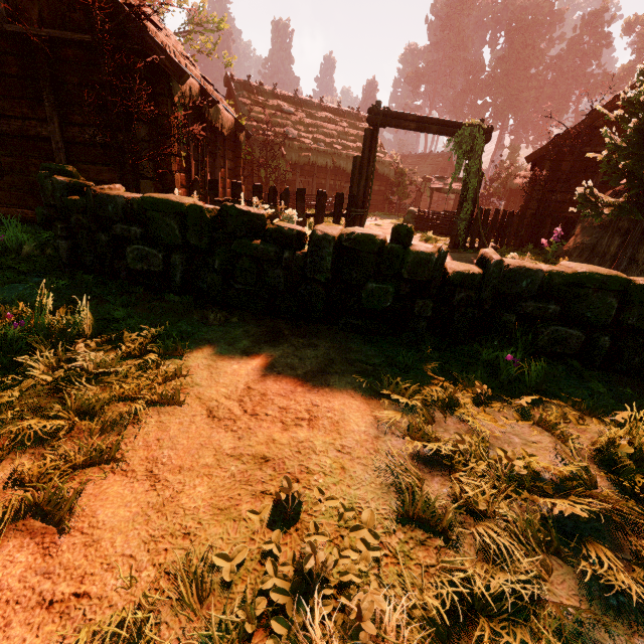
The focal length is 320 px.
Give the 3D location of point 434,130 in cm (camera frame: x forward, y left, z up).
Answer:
(924, -322, 550)

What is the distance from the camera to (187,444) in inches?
74.5

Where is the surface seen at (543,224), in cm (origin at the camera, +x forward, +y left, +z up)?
(1196, -824, 361)

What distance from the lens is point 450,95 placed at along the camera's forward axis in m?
67.1

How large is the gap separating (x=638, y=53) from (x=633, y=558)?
256ft

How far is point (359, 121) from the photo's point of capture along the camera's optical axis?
27000 mm

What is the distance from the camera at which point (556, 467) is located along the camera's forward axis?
1.82m

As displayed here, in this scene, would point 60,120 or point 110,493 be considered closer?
point 110,493

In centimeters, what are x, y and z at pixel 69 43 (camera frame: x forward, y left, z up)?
(639, 501, 553)

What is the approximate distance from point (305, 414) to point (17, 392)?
1919 mm

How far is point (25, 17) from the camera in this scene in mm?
6480

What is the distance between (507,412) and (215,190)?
7.78 meters

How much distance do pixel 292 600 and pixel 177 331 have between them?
90.7 inches

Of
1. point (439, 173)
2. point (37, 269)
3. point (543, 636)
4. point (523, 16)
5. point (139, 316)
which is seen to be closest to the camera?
point (543, 636)

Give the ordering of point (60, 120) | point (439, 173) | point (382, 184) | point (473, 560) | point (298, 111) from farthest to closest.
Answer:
1. point (439, 173)
2. point (382, 184)
3. point (298, 111)
4. point (60, 120)
5. point (473, 560)

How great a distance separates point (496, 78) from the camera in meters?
56.7

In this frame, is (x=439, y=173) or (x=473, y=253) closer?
(x=473, y=253)

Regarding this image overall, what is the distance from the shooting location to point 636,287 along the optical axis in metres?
3.00

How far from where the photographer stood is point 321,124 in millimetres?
24188

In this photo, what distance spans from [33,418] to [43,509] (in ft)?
2.51

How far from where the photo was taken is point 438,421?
222 centimetres

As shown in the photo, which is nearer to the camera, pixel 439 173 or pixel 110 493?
pixel 110 493

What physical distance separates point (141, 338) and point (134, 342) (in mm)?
240
